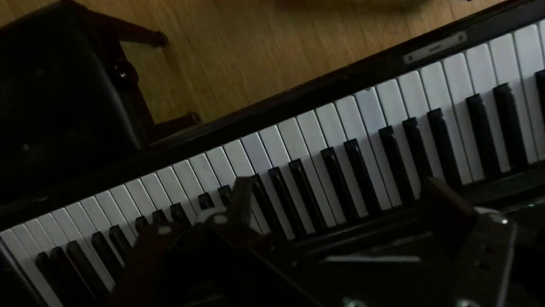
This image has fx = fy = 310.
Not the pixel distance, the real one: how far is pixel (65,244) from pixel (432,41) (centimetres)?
53.1 cm

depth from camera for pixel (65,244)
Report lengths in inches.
17.0 in

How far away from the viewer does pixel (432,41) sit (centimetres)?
34.4 cm

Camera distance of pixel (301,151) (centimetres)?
36.9 cm

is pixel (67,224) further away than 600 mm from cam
no

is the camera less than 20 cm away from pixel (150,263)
yes

